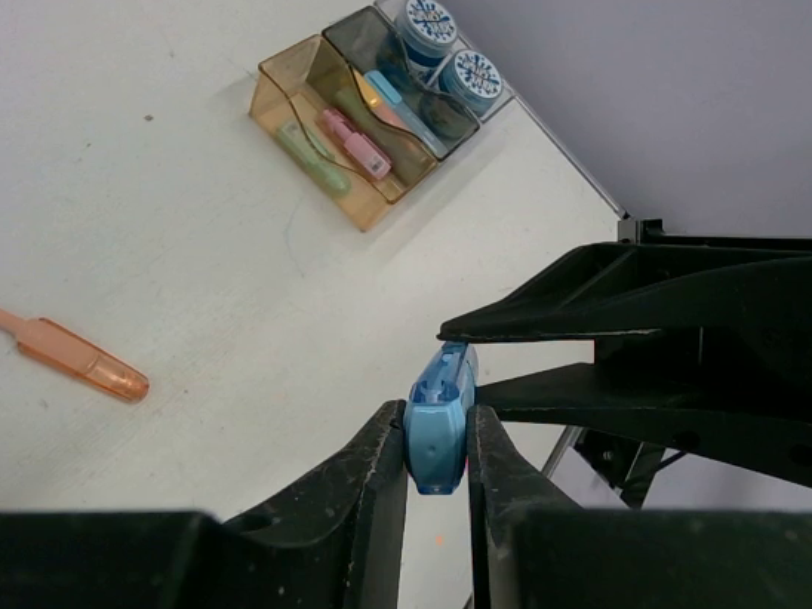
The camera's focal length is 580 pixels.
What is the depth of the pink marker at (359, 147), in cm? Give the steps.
True size ≈ 8.6 cm
Opposite edges: (323, 111), (386, 174)
Size in pixels = √((386 − 323)² + (174 − 111)²) = 89 px
Distance = focal length × true size ÷ size in pixels = 580 × 8.6 ÷ 89 = 56.0 cm
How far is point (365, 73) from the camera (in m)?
0.60
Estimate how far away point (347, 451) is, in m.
0.12
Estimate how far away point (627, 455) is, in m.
0.65
